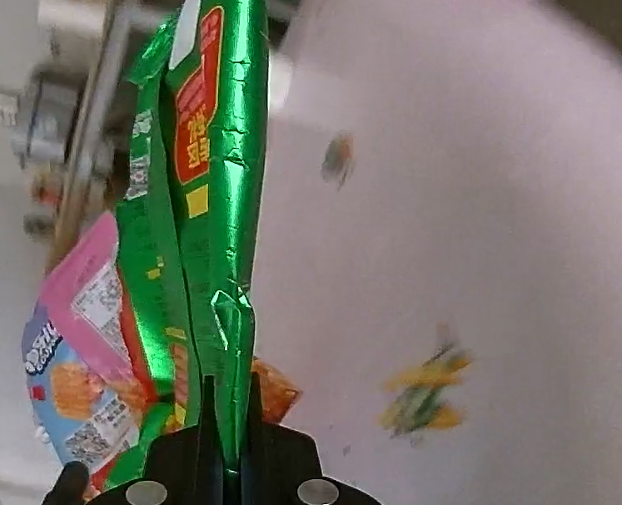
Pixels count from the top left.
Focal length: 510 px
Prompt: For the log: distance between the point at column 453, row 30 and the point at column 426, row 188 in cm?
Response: Best guess: 10.9 cm.

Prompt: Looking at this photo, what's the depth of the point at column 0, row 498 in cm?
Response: Looks like 172.2 cm.

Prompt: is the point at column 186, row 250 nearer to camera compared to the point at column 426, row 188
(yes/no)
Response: yes

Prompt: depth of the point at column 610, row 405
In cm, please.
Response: 13.6 cm or so.

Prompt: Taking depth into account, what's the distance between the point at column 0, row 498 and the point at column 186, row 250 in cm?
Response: Roughly 230.4 cm in a straight line.

